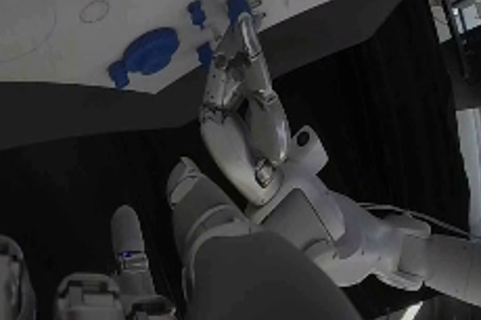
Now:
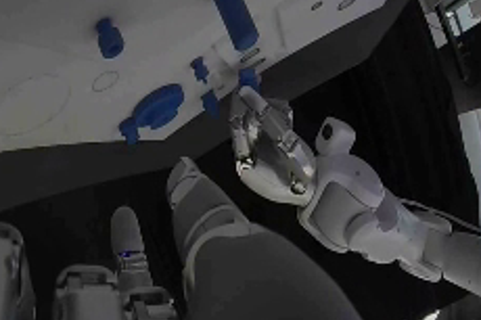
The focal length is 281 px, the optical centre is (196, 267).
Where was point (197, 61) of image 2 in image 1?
[195, 5]
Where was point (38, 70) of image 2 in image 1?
out of view
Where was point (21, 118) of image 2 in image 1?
[3, 43]
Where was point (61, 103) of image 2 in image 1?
[47, 31]
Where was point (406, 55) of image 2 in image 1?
[408, 44]
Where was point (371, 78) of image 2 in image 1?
[370, 62]
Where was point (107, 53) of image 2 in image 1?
out of view
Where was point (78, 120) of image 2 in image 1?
[64, 55]
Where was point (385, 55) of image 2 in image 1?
[387, 41]
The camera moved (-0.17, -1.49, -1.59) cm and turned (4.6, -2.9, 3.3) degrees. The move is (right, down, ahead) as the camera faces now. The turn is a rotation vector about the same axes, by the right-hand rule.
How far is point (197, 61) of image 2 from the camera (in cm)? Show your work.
Same point in image 1: (195, 5)
Lens distortion: too large to triangulate
Depth by eye ≈ 24.7 cm
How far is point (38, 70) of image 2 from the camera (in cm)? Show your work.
Same point in image 1: out of view, so can't triangulate
Depth by eye ≈ 14.3 cm
